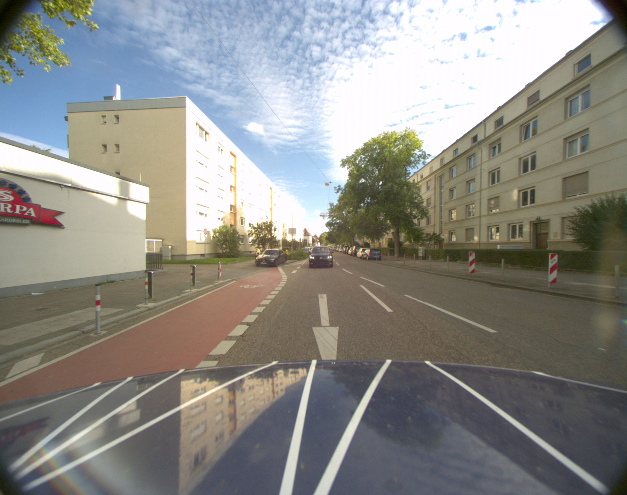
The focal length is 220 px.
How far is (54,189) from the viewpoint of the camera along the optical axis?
715cm

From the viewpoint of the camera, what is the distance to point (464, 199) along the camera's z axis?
2836cm

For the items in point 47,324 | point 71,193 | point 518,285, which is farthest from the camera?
point 518,285

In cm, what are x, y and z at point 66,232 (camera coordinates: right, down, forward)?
(-844, -60, 749)

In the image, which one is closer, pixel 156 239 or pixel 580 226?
pixel 580 226

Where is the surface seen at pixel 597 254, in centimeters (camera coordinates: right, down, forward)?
(1326, 21, 1031)

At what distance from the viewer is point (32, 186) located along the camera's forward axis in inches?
261

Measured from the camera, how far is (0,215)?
592 centimetres

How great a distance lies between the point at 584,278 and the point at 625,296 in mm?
4400

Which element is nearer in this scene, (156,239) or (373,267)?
(373,267)

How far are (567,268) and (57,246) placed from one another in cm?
2210

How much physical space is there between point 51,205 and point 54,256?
5.39ft

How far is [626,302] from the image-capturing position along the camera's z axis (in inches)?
244

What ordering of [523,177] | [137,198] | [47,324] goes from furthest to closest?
[523,177]
[137,198]
[47,324]

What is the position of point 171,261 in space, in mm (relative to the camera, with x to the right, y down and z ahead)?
(-13603, 1060, 20889)

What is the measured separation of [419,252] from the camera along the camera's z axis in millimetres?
24897

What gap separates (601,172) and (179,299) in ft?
83.3

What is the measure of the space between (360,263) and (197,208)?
696 inches

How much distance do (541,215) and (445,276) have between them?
1452cm

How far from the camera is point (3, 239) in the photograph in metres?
6.09

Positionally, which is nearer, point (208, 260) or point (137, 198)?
point (137, 198)

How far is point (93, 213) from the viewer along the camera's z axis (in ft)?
27.2

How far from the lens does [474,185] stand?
1069 inches
